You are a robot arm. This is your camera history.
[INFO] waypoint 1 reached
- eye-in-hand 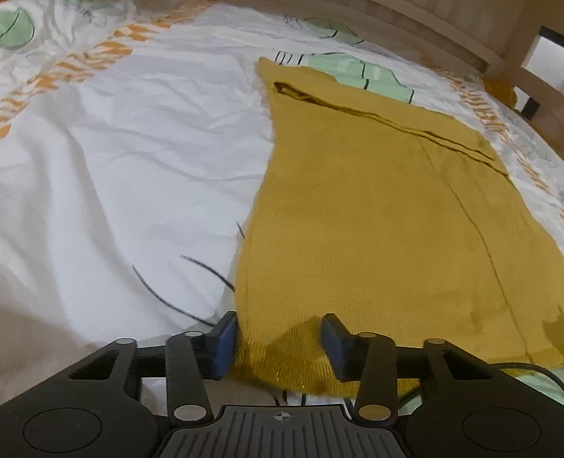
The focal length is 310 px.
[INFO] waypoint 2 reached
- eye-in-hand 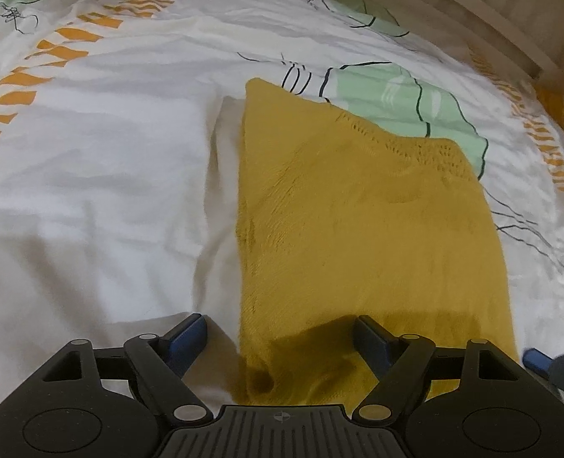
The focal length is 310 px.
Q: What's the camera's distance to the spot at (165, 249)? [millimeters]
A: 154 millimetres
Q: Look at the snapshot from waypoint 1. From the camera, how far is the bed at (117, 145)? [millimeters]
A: 206 millimetres
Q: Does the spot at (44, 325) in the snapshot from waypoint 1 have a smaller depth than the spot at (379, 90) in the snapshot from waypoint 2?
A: Yes
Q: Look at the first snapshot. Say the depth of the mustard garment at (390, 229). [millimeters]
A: 224 millimetres
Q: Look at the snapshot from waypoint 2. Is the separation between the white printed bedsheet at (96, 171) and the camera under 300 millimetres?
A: Yes
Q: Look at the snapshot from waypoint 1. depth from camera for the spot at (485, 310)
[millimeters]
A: 194 millimetres
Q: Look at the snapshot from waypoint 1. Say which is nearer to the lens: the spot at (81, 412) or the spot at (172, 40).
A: The spot at (81, 412)
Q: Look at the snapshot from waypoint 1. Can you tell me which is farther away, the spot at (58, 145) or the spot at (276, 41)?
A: The spot at (276, 41)
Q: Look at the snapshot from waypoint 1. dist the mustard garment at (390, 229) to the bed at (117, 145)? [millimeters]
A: 214 millimetres
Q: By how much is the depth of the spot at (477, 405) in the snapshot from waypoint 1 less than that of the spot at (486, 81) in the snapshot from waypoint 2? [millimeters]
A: 574 millimetres
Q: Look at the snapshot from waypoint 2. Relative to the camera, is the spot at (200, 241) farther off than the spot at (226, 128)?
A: No
